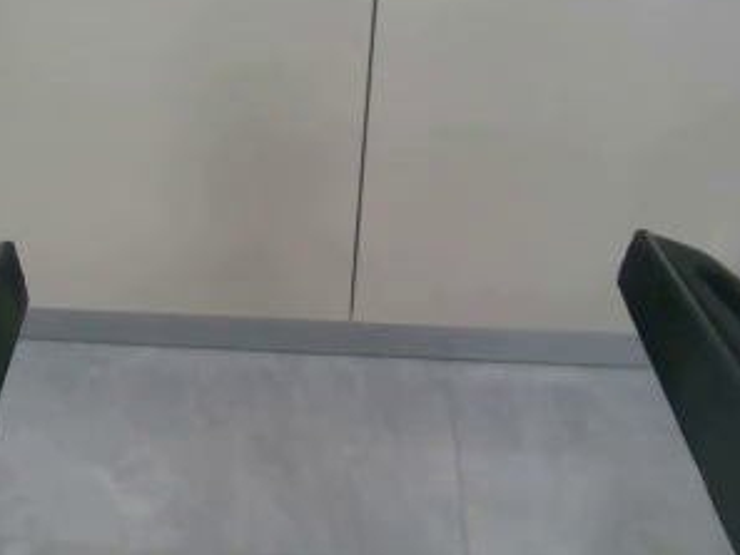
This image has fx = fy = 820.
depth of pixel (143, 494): 0.88 m
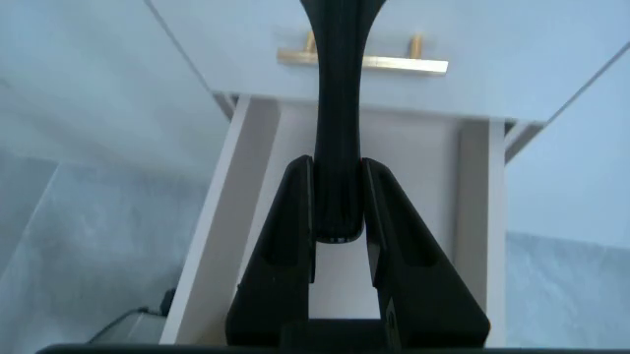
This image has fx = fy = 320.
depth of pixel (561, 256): 0.82 m
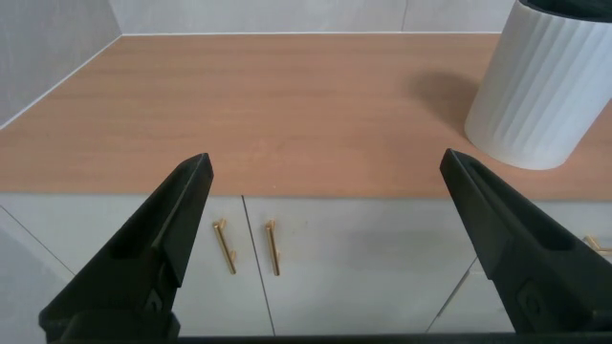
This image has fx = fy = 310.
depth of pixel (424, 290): 0.70 m
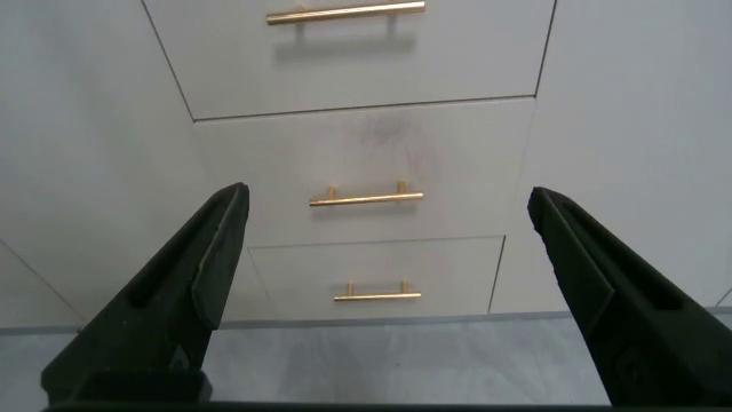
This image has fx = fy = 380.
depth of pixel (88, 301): 0.75 m
